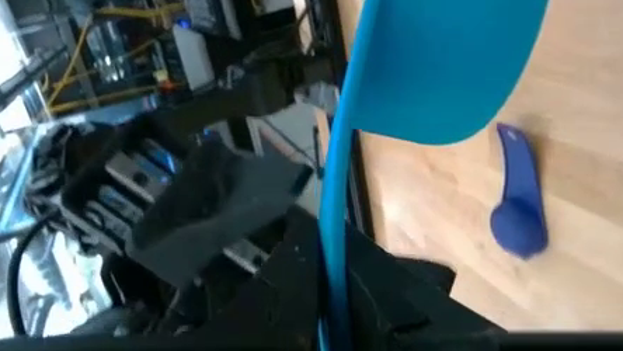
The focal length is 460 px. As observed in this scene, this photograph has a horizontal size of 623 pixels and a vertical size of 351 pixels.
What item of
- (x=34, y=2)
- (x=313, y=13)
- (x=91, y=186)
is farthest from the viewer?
(x=34, y=2)

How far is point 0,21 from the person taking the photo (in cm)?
411.2

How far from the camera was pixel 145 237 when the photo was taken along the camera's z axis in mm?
165

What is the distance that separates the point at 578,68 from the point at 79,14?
4850mm

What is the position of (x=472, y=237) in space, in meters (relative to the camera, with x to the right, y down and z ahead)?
(0.172, 0.067, 0.499)

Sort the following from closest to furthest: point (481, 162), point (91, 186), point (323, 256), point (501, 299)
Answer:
1. point (323, 256)
2. point (91, 186)
3. point (481, 162)
4. point (501, 299)

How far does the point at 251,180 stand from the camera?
0.159 meters

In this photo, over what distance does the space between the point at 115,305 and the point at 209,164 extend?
0.140m

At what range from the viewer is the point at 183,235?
0.163 m

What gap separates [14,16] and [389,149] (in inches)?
190.84

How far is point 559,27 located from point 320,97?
0.455 metres

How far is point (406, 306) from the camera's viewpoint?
6.5cm

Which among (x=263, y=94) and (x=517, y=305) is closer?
(x=517, y=305)

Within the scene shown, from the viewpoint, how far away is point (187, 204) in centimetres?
17.3

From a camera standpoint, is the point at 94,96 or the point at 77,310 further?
the point at 77,310

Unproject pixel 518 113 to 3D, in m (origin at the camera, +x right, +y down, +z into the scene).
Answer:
(0.166, -0.050, 0.371)

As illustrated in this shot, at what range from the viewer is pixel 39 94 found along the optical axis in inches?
171.86

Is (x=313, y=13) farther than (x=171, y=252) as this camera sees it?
Yes

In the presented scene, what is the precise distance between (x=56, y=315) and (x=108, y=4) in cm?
332.4

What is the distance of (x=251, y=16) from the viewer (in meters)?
1.009

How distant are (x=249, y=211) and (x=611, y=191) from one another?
0.921 ft

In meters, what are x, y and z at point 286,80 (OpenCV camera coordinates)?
(-0.036, -0.137, 0.650)

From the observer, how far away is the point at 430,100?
4.55 inches
